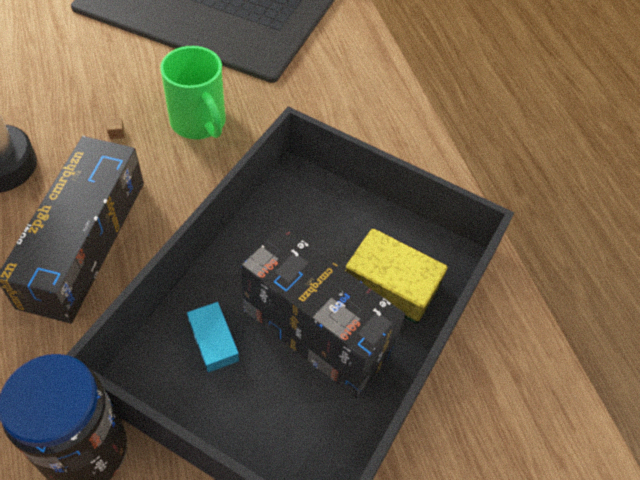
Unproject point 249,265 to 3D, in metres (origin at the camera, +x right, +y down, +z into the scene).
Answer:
(-0.070, 0.025, 0.687)

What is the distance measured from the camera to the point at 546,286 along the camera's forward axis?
6.076 feet

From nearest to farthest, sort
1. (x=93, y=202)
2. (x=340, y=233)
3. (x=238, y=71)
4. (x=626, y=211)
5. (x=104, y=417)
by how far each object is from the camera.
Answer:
(x=104, y=417) < (x=93, y=202) < (x=340, y=233) < (x=238, y=71) < (x=626, y=211)

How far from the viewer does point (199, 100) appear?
33.64 inches

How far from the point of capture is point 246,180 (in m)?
0.820

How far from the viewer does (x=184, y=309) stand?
0.764 metres

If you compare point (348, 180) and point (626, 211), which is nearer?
point (348, 180)

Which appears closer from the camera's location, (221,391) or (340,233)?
(221,391)

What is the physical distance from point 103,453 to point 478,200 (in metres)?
0.471

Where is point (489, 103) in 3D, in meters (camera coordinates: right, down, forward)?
(0.549, -0.442, 2.236)

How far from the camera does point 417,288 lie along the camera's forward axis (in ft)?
2.455

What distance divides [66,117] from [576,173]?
161.3 centimetres

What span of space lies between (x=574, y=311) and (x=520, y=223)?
0.975 ft

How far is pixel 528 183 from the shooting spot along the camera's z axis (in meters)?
2.053

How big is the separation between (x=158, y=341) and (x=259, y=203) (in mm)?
214

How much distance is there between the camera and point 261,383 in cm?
72.0

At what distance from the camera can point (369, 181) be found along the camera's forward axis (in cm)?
85.9
